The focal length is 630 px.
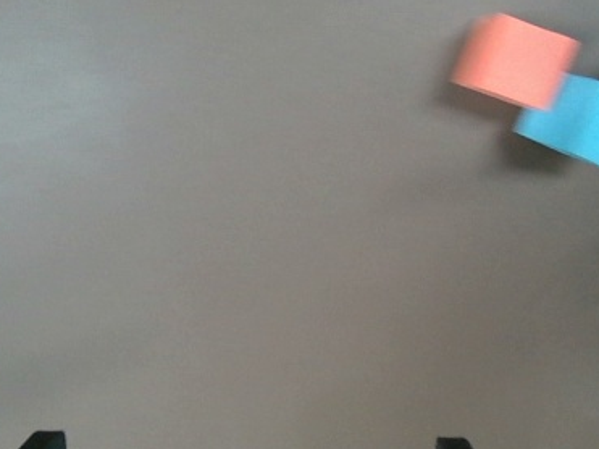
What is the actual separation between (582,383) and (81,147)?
548mm

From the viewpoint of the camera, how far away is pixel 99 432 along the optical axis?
2.117 ft

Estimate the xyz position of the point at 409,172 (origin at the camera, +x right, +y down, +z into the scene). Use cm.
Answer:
(10.2, -4.9, 58.5)

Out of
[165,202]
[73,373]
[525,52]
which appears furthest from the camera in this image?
[73,373]

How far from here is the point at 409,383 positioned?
0.637m

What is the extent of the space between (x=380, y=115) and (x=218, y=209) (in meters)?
0.172

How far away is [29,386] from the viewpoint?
2.069 feet

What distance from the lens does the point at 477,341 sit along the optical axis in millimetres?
627

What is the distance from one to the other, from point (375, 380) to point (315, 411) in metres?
0.070

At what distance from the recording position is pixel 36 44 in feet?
1.801

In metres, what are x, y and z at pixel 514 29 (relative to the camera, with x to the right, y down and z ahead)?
(0.170, -0.154, 0.499)

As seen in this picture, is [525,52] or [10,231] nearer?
[525,52]

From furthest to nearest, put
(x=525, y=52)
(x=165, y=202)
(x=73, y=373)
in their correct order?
1. (x=73, y=373)
2. (x=165, y=202)
3. (x=525, y=52)

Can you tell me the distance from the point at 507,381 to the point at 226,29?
0.441 m

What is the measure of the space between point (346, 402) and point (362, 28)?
0.367m

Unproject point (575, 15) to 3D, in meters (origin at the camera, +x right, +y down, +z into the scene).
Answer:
(0.244, -0.185, 0.555)

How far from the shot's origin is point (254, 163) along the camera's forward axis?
57.9cm

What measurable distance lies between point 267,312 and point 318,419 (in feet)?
0.426

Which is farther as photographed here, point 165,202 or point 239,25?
point 165,202

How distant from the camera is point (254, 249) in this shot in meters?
0.599

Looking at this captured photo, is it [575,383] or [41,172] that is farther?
[575,383]

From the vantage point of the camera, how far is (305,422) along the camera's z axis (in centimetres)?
64.6

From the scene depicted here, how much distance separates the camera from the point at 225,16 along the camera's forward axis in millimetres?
547
